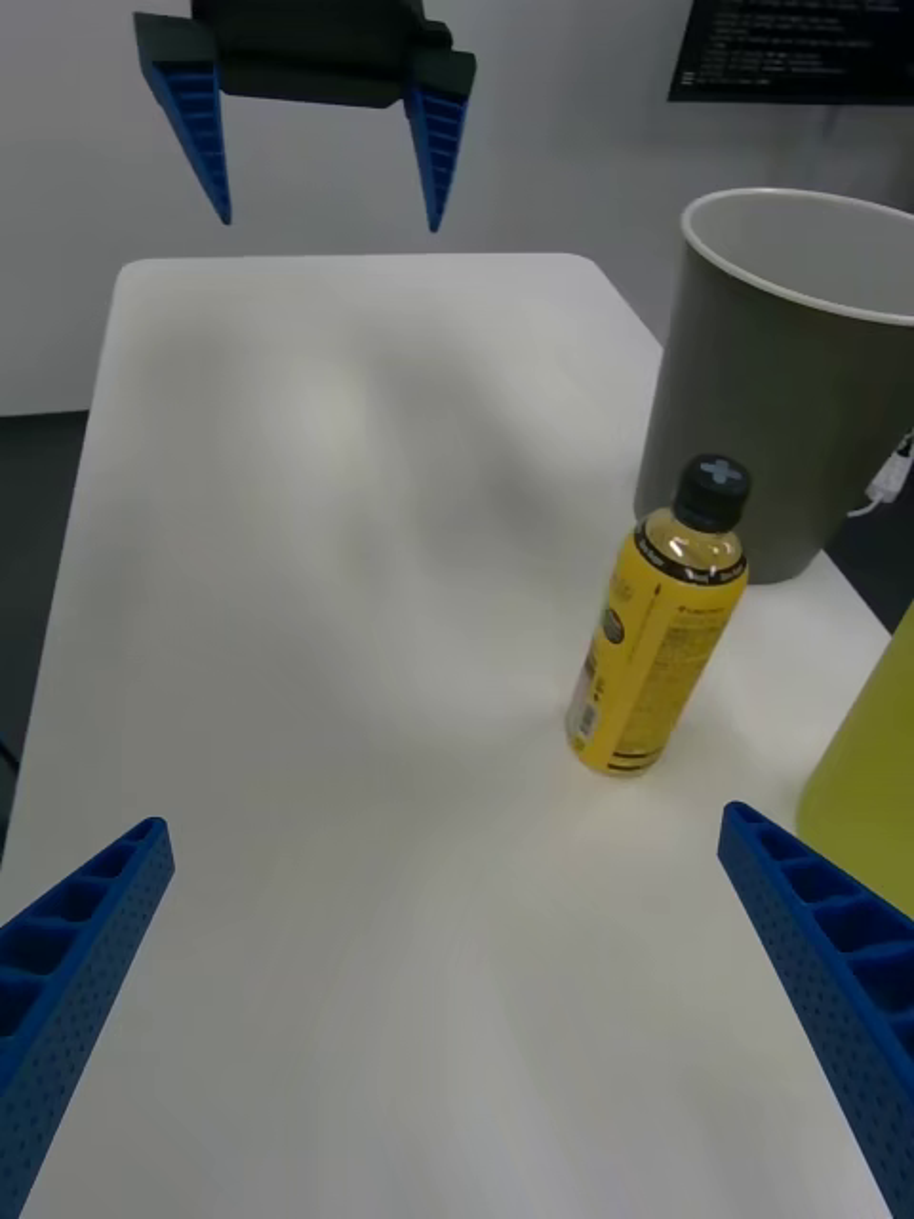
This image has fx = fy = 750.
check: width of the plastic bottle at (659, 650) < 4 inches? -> Yes.
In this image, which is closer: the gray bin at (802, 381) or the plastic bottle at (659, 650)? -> The plastic bottle.
